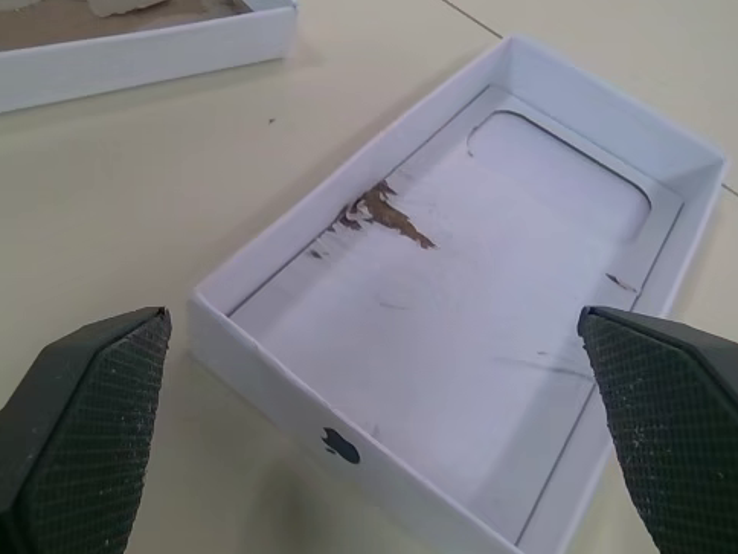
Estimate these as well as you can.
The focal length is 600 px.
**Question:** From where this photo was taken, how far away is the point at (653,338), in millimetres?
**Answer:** approx. 85 millimetres

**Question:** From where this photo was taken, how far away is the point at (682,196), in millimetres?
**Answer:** approx. 266 millimetres

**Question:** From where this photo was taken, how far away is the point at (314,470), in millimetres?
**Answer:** approx. 145 millimetres

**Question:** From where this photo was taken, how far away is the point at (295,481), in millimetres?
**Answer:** approx. 141 millimetres

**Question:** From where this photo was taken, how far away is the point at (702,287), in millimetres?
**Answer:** approx. 239 millimetres

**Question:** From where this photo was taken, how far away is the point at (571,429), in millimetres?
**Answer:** approx. 178 millimetres

